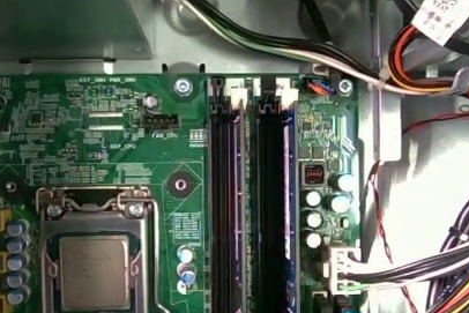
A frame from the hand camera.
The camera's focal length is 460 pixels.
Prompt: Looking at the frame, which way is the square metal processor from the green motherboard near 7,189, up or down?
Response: down

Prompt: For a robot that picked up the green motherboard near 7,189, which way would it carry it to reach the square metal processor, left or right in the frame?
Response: right

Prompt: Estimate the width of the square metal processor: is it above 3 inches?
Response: no

